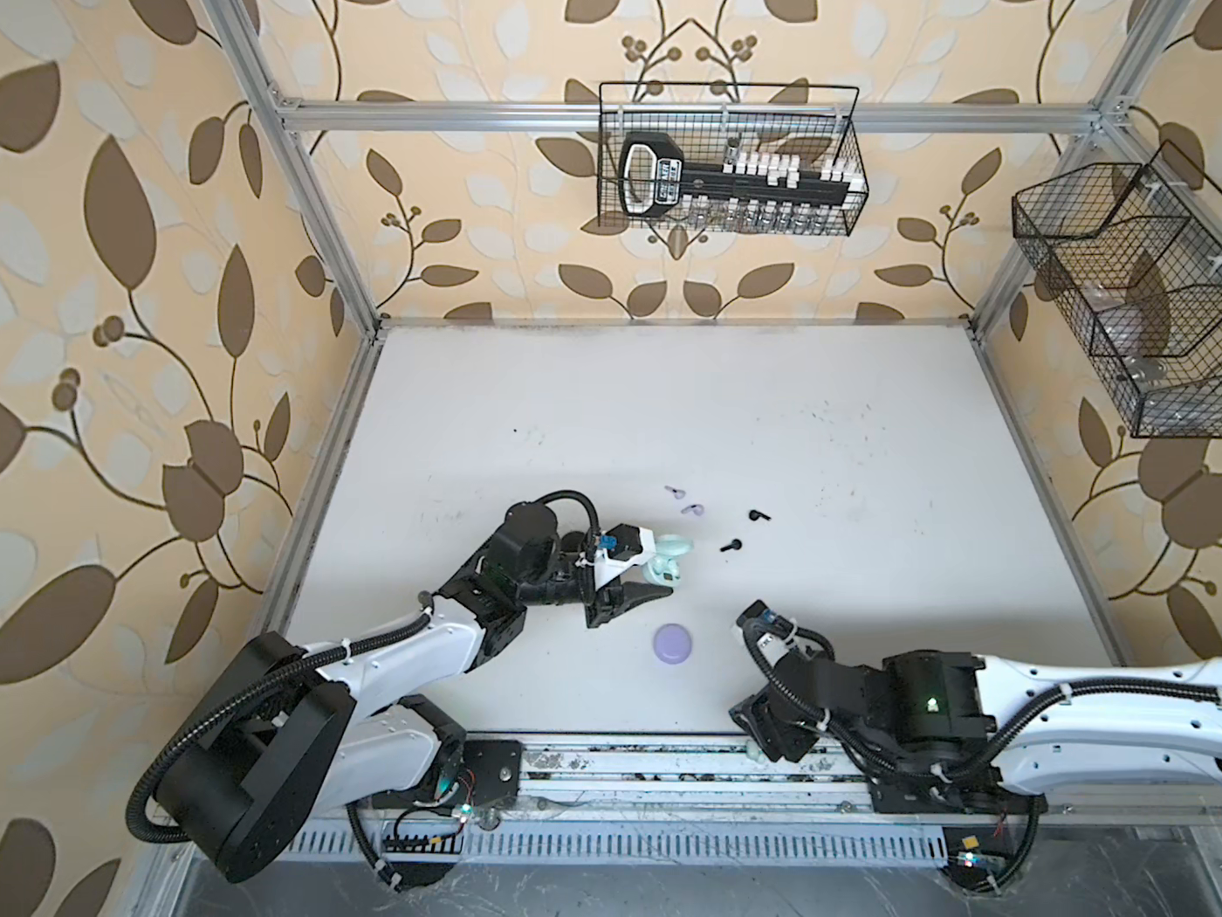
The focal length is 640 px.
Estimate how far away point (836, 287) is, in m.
1.197
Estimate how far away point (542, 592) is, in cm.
70.2
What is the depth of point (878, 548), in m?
0.940
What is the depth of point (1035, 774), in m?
0.600
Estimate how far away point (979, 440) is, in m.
1.060
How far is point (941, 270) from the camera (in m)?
1.168
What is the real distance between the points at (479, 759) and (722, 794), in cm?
28.6
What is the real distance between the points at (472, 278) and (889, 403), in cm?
77.7
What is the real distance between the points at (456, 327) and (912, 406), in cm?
83.9
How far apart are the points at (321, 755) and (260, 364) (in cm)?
66.3
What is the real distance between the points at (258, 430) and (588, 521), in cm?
55.3
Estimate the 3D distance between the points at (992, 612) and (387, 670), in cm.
79.2
